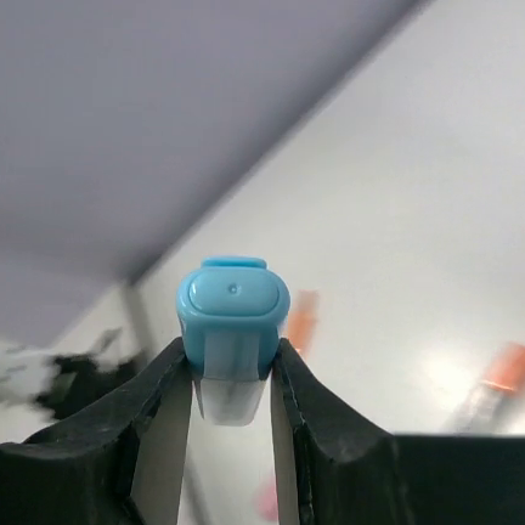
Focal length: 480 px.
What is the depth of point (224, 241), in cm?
73.4
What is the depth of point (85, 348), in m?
0.82
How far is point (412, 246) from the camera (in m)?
0.52
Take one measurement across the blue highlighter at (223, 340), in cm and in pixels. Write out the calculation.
Real span ~ 2.2 cm
Edges: (184, 340), (278, 340)
Apparent span = 278 - 184 = 94 px
